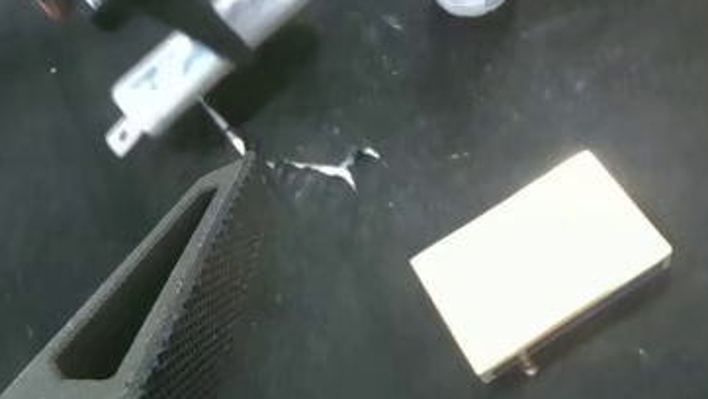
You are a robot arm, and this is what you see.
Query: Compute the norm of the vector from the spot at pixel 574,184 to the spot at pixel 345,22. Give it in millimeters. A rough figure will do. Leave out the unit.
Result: 187
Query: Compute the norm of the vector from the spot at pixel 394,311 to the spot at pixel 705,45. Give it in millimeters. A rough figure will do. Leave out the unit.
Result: 205
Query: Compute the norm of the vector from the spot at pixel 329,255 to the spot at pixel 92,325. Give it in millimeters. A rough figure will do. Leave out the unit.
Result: 236
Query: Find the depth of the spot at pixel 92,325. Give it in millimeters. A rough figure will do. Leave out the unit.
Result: 91
